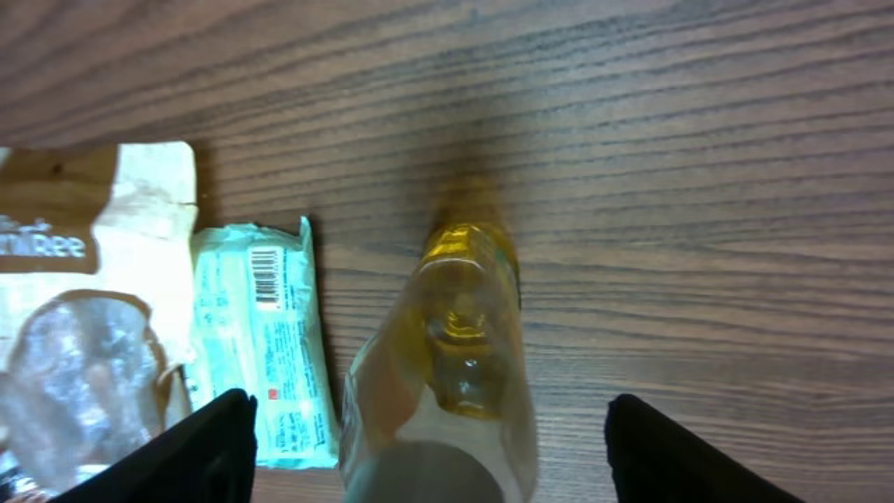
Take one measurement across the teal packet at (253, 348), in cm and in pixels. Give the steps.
Actual size ≈ 12.2 cm
Edges: (237, 226), (270, 466)
Size in pixels = √((270 − 237)² + (466 − 226)²) = 242 px
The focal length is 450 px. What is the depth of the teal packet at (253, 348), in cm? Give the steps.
Depth = focal length × actual size / size in pixels = 450 × 12.2 / 242 = 22.7 cm
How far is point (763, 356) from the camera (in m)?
0.211
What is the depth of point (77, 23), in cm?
21.1
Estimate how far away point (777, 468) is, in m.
0.223
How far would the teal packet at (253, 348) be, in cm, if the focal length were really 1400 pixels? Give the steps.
Depth = focal length × actual size / size in pixels = 1400 × 12.2 / 242 = 70.6 cm
